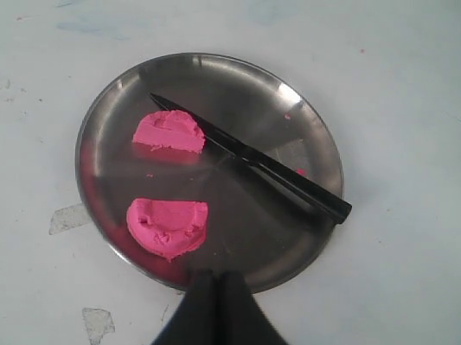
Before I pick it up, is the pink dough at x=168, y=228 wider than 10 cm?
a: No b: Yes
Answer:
a: No
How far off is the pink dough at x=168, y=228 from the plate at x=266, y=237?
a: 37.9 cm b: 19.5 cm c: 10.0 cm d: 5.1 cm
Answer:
c: 10.0 cm
